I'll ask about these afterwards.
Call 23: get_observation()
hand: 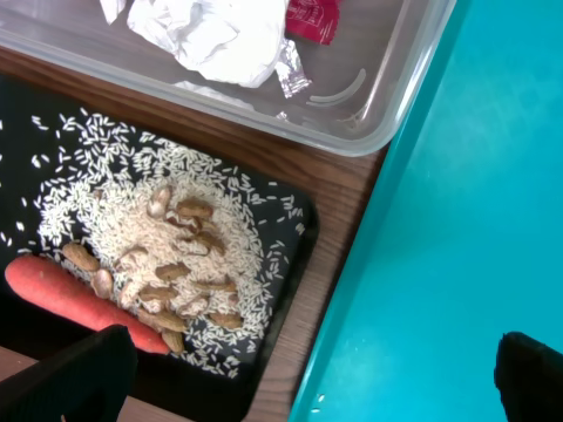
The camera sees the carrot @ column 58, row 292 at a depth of 29.7 cm.
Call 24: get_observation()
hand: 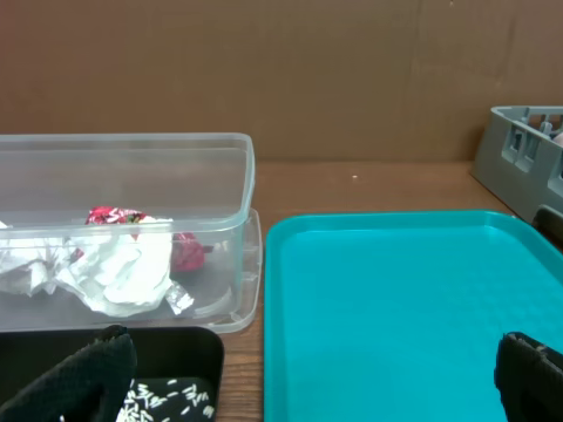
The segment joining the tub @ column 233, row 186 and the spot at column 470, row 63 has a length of 40.0 cm.
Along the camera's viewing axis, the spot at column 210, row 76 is 55.9 cm out.
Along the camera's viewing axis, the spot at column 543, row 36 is 52.1 cm out.
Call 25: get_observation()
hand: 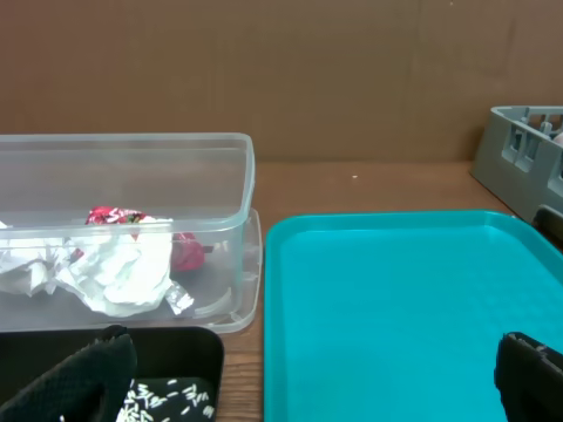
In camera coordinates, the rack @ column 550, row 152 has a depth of 41.4 cm.
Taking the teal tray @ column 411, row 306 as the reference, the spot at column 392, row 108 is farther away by 24.5 cm.
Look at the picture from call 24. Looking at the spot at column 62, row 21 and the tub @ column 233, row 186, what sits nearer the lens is the tub @ column 233, row 186.
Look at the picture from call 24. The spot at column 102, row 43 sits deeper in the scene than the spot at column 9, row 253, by 24.5 cm.
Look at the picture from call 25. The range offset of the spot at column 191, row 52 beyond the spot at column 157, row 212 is 8.0 cm.
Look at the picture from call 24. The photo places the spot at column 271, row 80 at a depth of 56.0 cm.
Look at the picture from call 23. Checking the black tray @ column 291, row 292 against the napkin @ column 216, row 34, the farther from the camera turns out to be the black tray.
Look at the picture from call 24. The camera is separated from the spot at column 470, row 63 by 54.2 cm.
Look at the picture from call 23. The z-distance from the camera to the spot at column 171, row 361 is 31.3 cm.
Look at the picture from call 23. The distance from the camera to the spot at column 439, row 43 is 22.9 cm.
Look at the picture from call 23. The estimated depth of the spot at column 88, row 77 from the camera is 27.8 cm.
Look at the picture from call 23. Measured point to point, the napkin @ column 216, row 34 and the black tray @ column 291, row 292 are 17.8 cm apart.
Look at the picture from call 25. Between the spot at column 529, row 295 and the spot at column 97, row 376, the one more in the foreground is the spot at column 97, row 376.
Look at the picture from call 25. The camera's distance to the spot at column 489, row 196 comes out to 51.2 cm.
